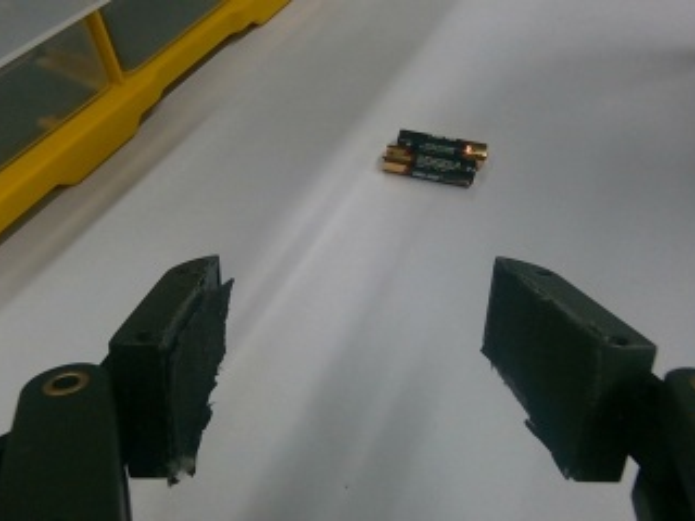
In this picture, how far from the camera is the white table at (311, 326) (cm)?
It's 21.2 cm away.
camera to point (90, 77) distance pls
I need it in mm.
Somewhere near 248 mm.
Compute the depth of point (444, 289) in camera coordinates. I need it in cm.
It's 22.8 cm away.
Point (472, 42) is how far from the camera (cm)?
I'd estimate 35.4 cm.
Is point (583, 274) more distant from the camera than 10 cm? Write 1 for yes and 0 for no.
1
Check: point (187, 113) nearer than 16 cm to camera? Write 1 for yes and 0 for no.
0
